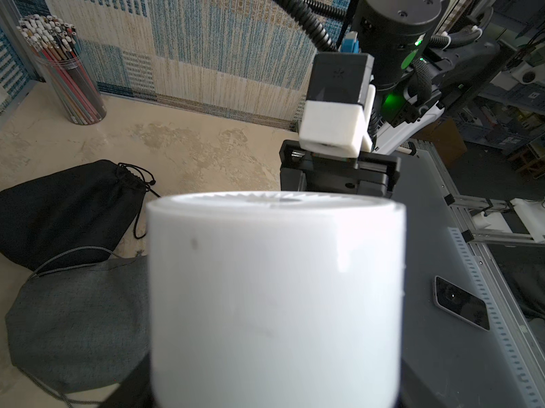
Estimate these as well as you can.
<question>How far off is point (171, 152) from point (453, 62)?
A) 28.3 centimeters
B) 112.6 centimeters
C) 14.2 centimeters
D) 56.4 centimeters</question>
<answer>D)</answer>
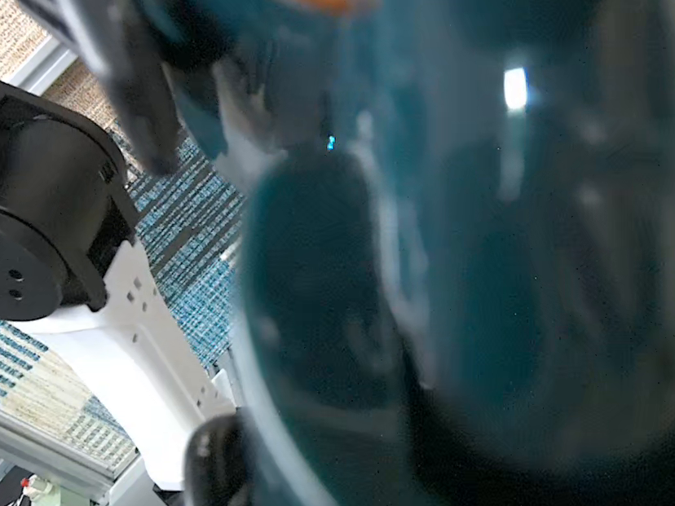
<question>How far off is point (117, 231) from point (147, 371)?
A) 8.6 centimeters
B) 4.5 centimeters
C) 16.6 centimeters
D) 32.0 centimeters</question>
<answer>A)</answer>
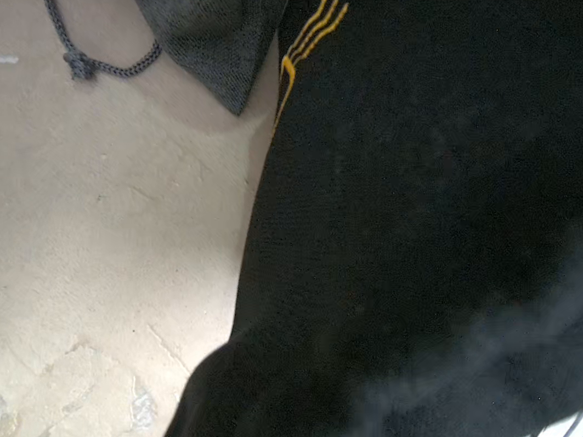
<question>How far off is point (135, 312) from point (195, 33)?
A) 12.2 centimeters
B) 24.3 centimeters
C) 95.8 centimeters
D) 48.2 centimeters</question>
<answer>A)</answer>
